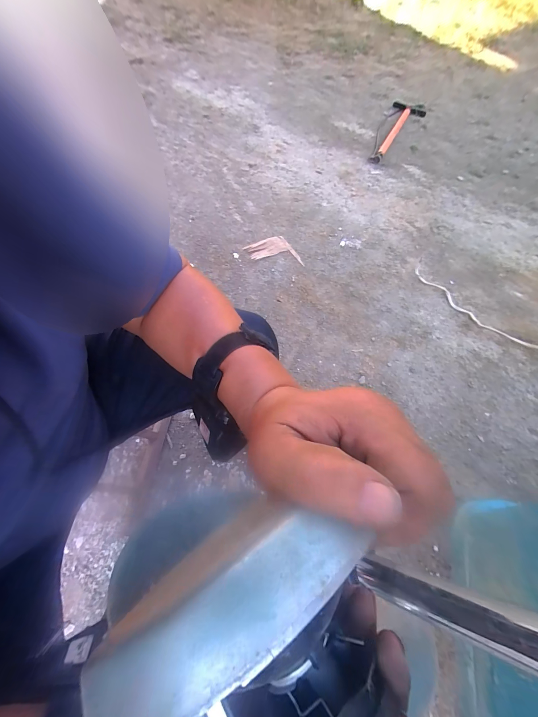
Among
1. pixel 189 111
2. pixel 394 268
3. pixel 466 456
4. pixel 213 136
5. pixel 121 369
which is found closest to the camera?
pixel 121 369

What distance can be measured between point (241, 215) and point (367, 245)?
0.551 m

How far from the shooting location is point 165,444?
0.755 m

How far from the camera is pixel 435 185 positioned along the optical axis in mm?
1226

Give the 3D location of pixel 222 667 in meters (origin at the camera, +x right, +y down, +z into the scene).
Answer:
(-0.015, 0.098, 0.087)

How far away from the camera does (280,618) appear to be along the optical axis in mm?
90

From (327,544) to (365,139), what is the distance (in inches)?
73.39

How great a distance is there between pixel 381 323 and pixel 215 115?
159.8cm

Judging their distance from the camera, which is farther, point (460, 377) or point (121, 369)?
point (460, 377)

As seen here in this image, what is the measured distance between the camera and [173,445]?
2.470 feet

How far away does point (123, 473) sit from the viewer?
716mm

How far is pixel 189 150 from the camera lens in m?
1.422

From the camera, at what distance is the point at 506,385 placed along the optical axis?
81.9 cm

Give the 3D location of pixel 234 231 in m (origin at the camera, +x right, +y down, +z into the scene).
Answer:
(-0.144, -0.535, 1.150)

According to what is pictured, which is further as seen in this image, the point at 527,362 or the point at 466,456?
the point at 527,362

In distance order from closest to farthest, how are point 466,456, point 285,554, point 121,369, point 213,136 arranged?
point 285,554 → point 121,369 → point 466,456 → point 213,136

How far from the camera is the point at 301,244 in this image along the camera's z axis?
109.2cm

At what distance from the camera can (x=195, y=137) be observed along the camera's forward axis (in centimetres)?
153.4

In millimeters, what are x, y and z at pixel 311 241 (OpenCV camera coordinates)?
(168, -464, 1090)

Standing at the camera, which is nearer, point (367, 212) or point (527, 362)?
point (527, 362)

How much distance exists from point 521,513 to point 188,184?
1.545 metres

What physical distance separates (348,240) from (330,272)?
191 mm

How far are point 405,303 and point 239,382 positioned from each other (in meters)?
0.926
